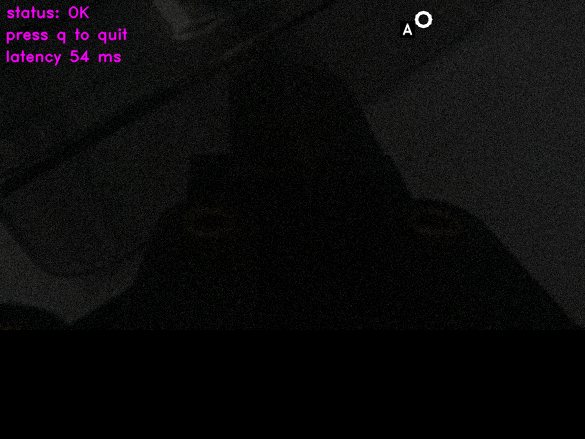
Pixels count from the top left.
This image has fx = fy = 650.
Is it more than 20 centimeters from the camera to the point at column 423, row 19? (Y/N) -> N
